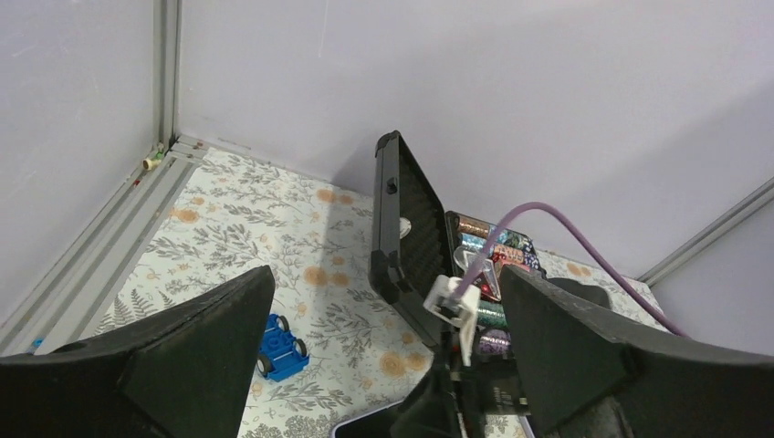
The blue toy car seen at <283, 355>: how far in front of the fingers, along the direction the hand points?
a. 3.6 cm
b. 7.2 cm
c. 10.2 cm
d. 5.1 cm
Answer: c
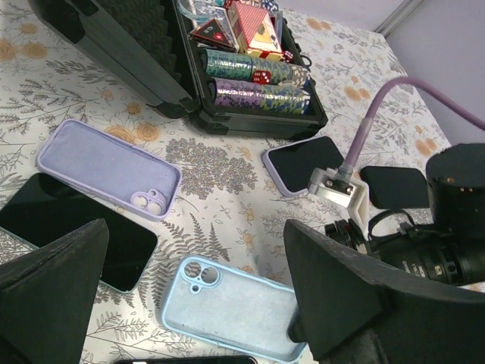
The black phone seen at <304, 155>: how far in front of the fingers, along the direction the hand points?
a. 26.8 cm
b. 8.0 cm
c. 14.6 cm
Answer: a
